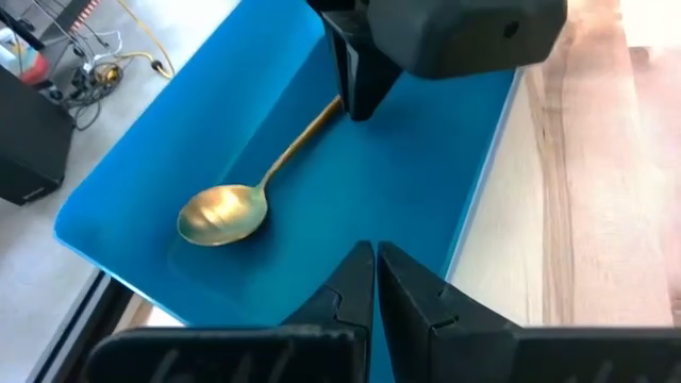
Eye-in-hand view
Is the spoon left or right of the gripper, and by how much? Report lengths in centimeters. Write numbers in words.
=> left eight centimetres
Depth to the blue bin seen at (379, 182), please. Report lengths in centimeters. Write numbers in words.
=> twenty-one centimetres
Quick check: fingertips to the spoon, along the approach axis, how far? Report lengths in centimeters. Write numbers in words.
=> nine centimetres
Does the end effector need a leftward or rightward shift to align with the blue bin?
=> right
